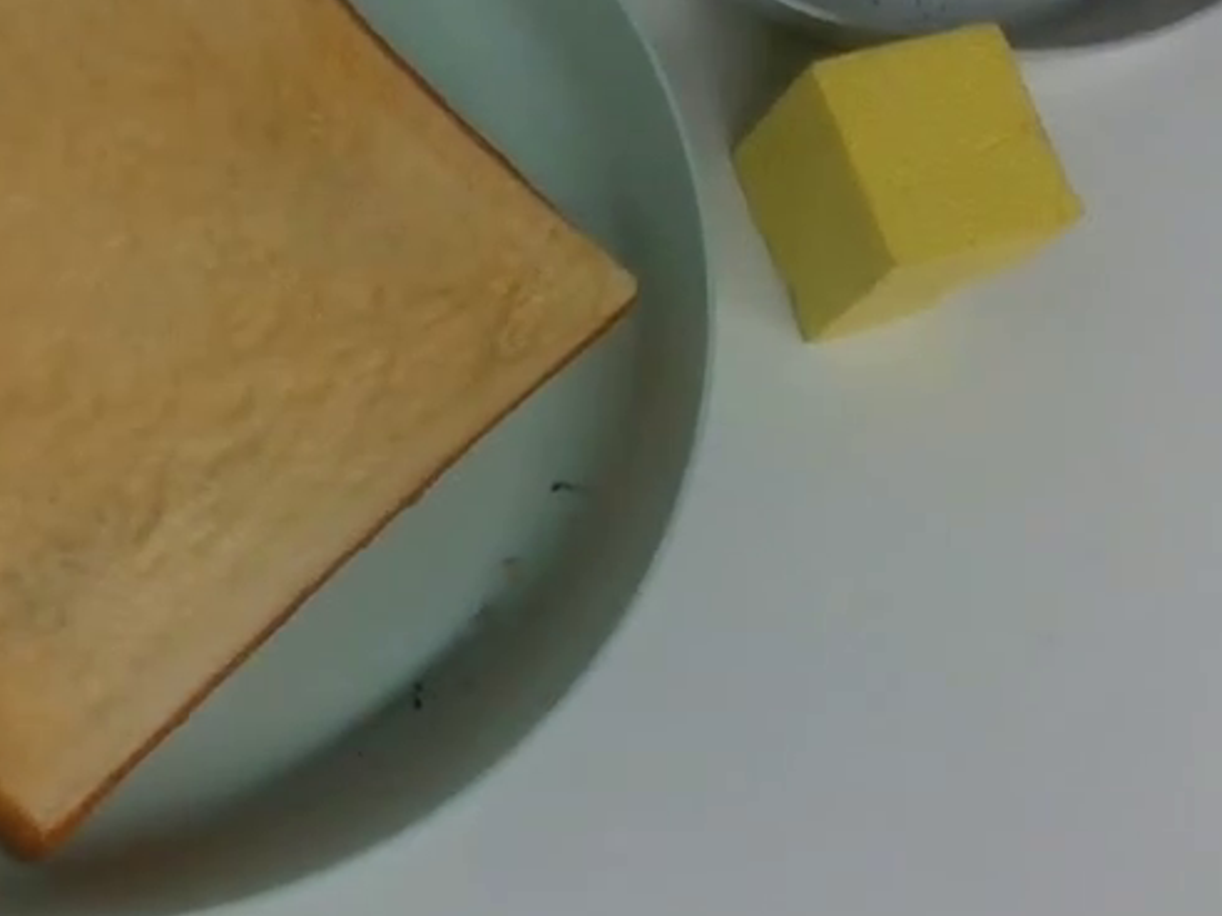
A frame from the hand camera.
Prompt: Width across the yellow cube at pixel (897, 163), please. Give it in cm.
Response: about 4.6 centimeters

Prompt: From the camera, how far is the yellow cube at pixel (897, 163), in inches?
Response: about 13.3 inches

